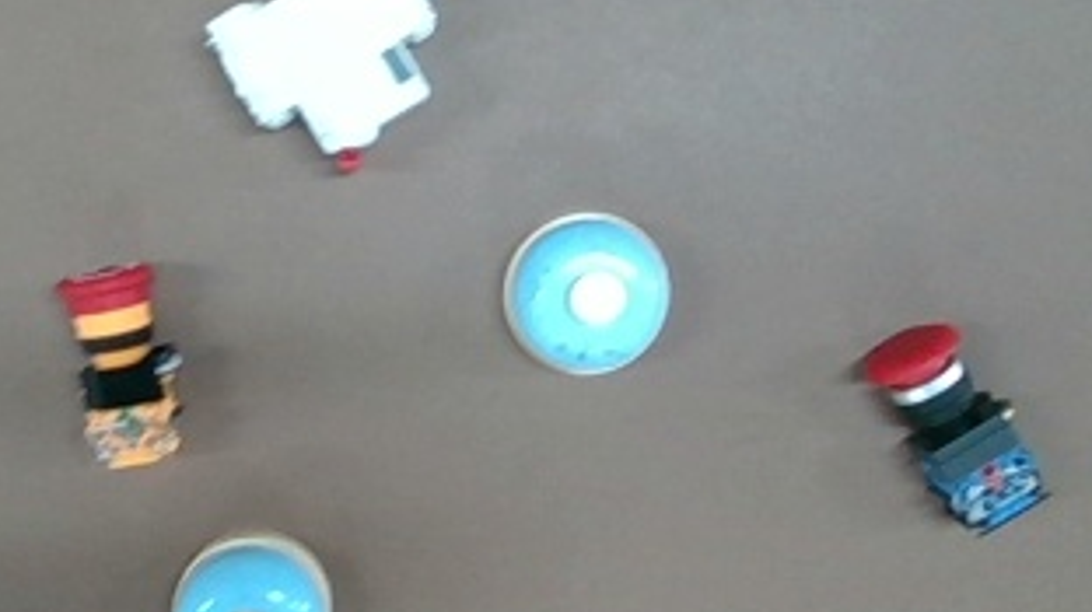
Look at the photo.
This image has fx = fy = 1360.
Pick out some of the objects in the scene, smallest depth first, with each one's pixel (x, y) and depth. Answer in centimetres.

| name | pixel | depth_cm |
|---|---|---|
| blue round cap | [586, 292] | 51.4 |
| small toy figure | [964, 442] | 52.2 |
| small toy figure | [127, 382] | 53.0 |

